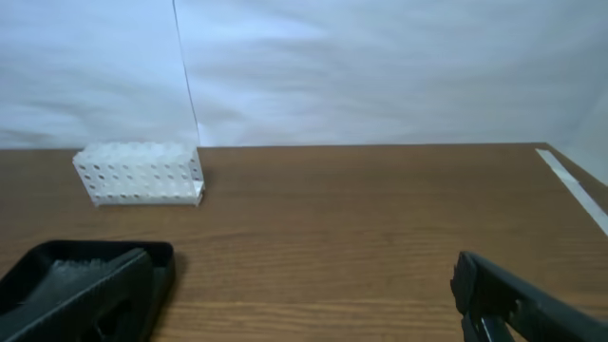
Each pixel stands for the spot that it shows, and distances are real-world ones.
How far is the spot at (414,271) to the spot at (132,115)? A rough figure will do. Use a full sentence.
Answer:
In the real scene, the spot at (414,271) and the spot at (132,115) are separated by 60 cm, point to point.
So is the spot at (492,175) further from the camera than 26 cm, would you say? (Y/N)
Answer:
Y
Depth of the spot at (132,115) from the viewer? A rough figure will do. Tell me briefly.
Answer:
The depth of the spot at (132,115) is 64 cm.
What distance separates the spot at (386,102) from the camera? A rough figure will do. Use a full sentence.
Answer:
The distance from the camera to the spot at (386,102) is 63 cm.
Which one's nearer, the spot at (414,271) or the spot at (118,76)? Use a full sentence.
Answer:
Of the spot at (414,271) and the spot at (118,76), the shallower in depth is the spot at (414,271).
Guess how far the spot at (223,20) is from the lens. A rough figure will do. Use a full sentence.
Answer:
From where the picture was taken, the spot at (223,20) is about 54 cm away.
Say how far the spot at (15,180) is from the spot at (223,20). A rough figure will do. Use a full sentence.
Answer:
The straight-line distance between the spot at (15,180) and the spot at (223,20) is 49 cm.
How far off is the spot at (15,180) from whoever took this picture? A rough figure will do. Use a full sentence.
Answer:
Looking through the camera, the spot at (15,180) is about 58 cm away.
